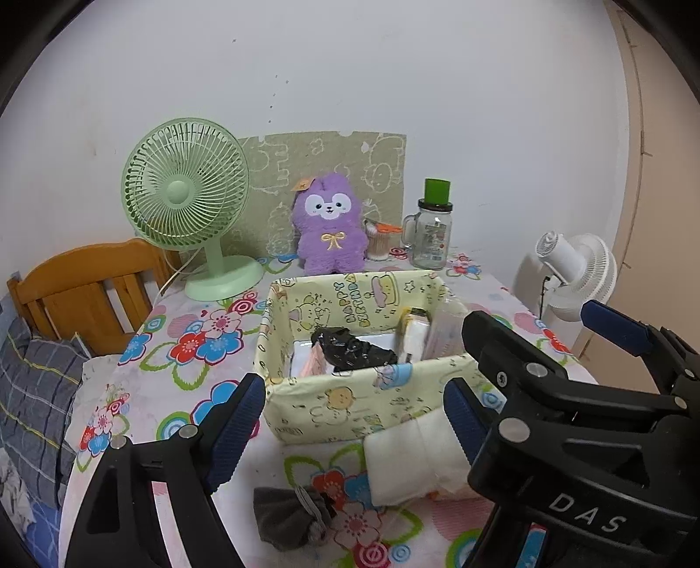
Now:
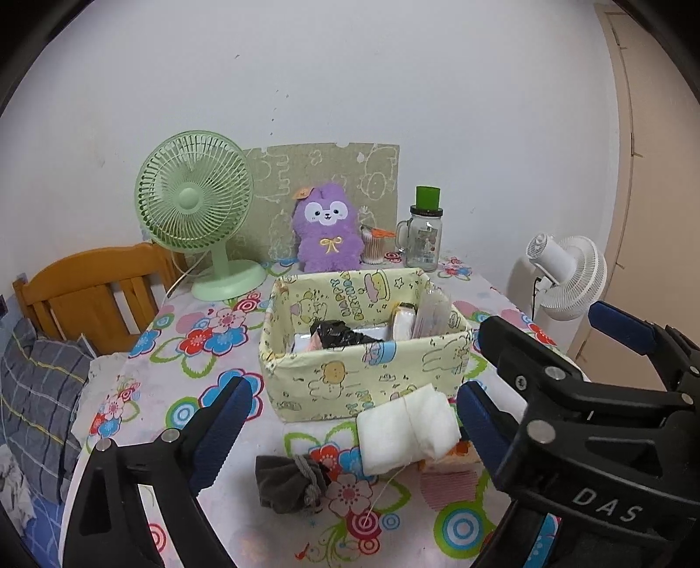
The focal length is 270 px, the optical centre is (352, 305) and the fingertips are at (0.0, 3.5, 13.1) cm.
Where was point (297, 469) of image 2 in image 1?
[300, 505]
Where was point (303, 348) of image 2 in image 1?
[303, 359]
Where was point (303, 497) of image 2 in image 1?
[307, 536]
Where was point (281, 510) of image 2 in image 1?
[283, 549]
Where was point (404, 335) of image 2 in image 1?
[416, 347]
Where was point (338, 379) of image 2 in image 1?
[344, 405]
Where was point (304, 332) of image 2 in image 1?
[304, 339]
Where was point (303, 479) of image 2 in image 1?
[306, 516]
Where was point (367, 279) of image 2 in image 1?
[375, 282]
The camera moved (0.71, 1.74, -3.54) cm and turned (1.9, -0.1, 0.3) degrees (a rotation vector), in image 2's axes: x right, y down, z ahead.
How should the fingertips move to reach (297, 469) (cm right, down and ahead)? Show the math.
In image 1: (300, 505)
Lens distortion: too large to triangulate
Depth by eye: about 18.1 cm
Right of the camera: about -4.3 cm
Down from the camera: about 13.0 cm
From the fingertips = (right, down, depth) - fingertips = (-4.3, 13.0, 18.1) - (0.0, 3.5, 13.1) = (-4.3, 9.5, 5.0) cm
Would closing now pinch that exact spot? no
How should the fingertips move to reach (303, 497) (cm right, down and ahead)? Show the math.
In image 1: (307, 536)
Lens distortion: too large to triangulate
Depth by eye: about 16.6 cm
Right of the camera: about -3.8 cm
Down from the camera: about 14.8 cm
From the fingertips = (right, down, depth) - fingertips = (-3.8, 14.8, 16.6) - (0.0, 3.5, 13.1) = (-3.8, 11.3, 3.5) cm
Would closing now pinch that exact spot? no
